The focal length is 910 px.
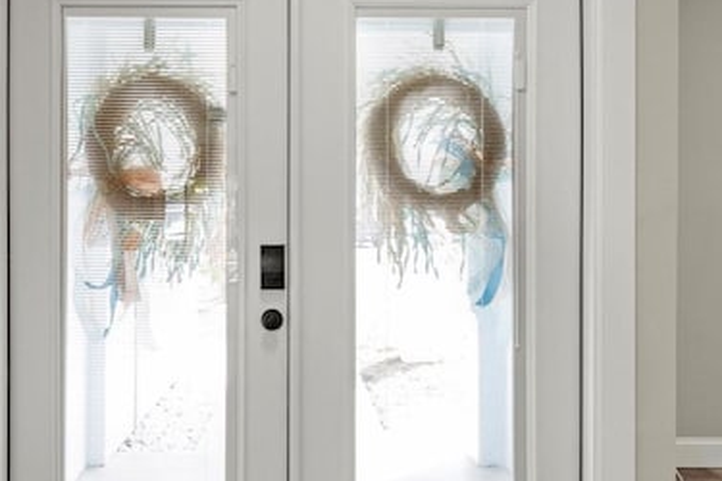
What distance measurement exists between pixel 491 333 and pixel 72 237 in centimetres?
134

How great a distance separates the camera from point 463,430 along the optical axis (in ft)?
9.48

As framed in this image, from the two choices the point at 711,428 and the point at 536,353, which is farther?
the point at 711,428

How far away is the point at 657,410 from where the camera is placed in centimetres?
286

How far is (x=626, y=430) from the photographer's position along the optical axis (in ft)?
9.28

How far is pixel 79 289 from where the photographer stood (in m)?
2.79

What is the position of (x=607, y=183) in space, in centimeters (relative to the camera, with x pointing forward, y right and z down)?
(281, 74, -17)

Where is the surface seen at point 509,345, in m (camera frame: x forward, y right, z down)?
(2.90, 0.46, 0.33)

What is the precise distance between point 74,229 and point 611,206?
1642 millimetres

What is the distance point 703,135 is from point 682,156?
6.0 inches

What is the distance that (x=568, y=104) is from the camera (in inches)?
113

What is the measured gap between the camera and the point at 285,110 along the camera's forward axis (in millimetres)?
2819

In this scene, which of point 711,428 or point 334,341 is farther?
point 711,428

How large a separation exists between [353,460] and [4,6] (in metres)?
1.77

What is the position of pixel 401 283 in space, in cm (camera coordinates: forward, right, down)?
(287, 12, 14)

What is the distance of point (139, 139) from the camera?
2.79 m

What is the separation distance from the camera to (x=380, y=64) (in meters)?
2.86

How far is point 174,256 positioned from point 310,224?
44 centimetres

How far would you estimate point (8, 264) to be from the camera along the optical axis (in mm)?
2753

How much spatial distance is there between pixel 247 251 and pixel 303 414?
21.1 inches
